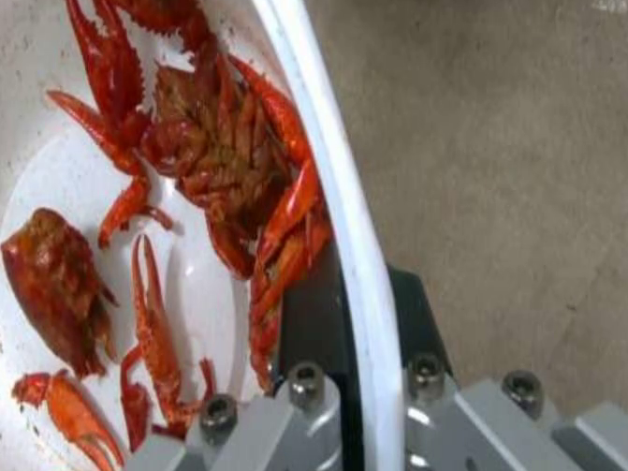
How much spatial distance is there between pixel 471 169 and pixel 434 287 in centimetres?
15.0

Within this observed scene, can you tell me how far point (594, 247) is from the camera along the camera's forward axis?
2.167 ft

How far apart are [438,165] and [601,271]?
256 mm

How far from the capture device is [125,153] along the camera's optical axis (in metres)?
0.187

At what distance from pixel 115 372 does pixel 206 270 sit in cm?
5.4

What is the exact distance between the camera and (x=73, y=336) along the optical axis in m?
0.187

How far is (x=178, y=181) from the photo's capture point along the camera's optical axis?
0.179 m

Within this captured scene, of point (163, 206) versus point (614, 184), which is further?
point (614, 184)

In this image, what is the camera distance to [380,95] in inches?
29.20

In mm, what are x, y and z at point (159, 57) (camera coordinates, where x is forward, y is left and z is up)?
(176, 60, 52)

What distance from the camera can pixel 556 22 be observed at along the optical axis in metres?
0.660

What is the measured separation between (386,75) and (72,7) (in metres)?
0.616

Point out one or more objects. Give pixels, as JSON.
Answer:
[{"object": "white container", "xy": [354, 199]}]

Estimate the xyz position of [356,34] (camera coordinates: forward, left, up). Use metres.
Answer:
(0.748, -0.069, 0.248)

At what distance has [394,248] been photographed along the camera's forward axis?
29.48 inches

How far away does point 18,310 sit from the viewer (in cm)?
20.2

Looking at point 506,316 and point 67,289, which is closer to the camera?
point 67,289
